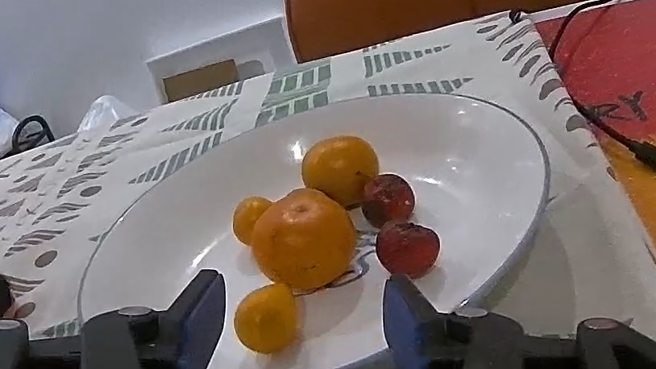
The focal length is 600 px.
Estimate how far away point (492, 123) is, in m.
0.267
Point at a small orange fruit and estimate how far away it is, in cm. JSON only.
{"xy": [267, 313], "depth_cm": 21.9}
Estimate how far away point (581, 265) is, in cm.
20.6
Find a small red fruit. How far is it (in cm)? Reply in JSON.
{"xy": [388, 196], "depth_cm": 26.8}
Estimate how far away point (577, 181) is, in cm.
24.0
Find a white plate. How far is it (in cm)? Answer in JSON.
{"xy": [474, 163], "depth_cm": 26.7}
